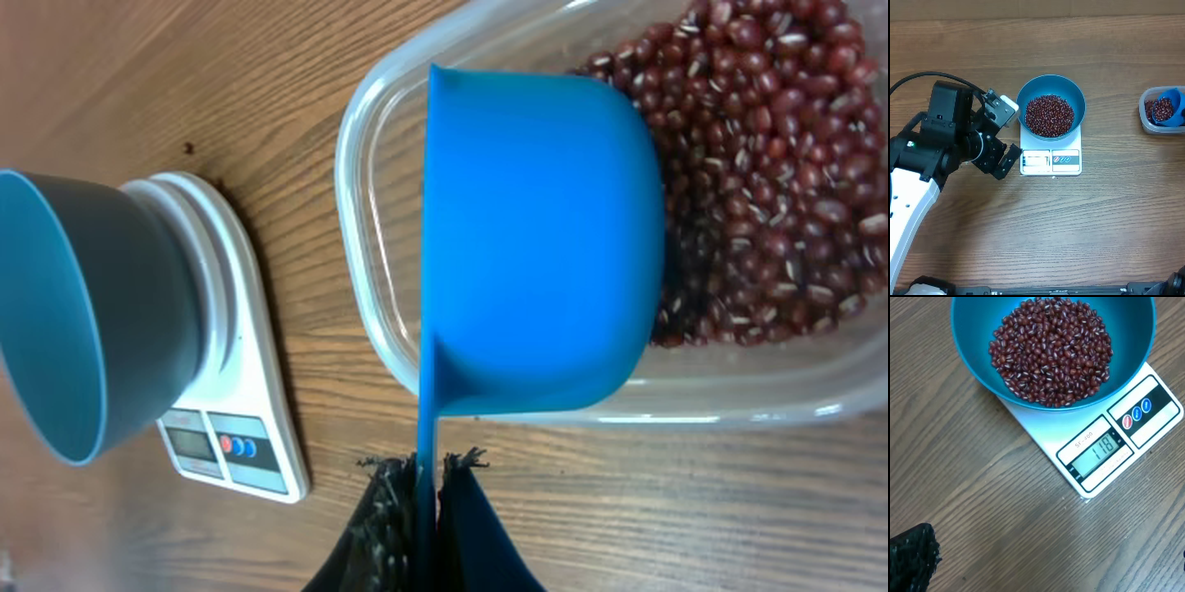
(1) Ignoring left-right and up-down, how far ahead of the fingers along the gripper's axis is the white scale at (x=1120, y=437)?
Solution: 19cm
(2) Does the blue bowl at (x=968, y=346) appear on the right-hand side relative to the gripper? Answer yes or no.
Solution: no
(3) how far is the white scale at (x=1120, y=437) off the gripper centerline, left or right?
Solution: right 6cm
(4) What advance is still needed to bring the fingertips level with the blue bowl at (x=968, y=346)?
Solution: 17cm
